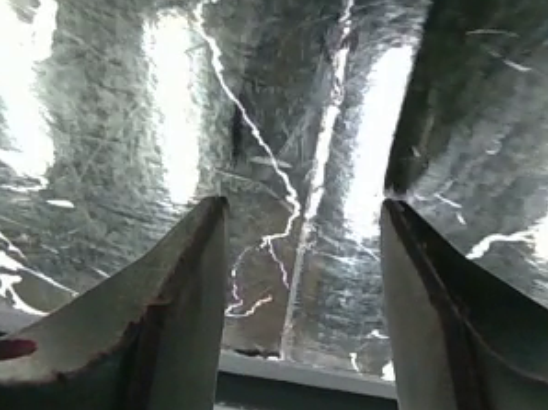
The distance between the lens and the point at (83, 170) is 0.164 m.
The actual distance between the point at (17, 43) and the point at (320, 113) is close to 0.059 m.
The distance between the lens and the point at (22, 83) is 0.145 m.
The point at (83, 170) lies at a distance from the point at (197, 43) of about 0.052 m.
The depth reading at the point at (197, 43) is 0.127 m.
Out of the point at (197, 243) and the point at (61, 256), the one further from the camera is the point at (61, 256).
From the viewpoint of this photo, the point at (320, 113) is 0.136 m away.
